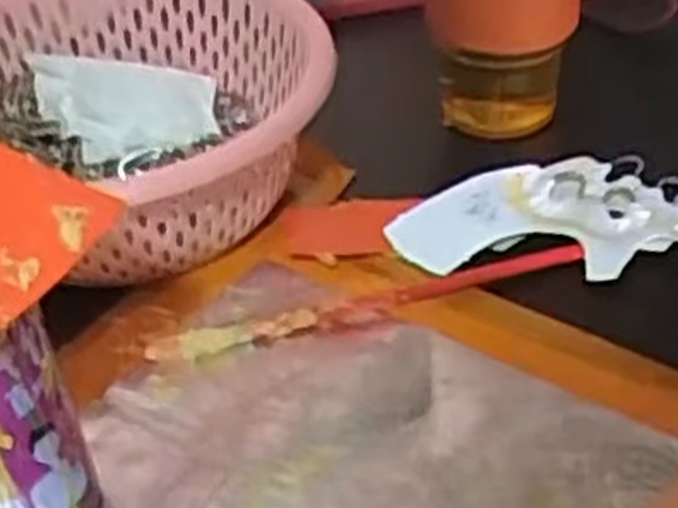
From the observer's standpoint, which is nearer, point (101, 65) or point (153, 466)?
point (153, 466)

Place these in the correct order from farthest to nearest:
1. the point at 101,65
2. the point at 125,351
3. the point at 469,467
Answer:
1. the point at 101,65
2. the point at 125,351
3. the point at 469,467

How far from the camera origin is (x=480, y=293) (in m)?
0.539

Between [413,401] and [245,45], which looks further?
[245,45]

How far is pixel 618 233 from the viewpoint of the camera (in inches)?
21.66

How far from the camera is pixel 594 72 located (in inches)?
26.98

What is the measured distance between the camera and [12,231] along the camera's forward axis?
1.305ft

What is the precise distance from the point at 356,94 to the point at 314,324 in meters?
0.303

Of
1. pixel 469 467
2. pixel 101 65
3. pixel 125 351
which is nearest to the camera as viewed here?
pixel 469 467

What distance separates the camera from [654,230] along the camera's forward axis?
21.56 inches

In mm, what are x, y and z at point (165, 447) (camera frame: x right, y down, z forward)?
(-74, 83, 478)

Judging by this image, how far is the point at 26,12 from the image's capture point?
632 millimetres

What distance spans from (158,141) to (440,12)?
0.545ft

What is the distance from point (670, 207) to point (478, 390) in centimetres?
15.3

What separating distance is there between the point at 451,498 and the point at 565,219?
18.2 cm

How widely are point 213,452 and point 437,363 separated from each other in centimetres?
10.8

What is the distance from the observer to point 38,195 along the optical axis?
40.7 centimetres

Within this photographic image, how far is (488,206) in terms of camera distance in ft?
1.858

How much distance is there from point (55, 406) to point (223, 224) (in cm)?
15.9

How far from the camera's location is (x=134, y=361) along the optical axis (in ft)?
1.699

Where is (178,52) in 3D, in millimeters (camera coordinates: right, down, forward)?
(-89, -112, 649)

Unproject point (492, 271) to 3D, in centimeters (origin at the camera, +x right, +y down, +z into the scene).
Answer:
(7.5, 0.9, 54.2)

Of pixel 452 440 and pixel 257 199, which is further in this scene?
pixel 257 199
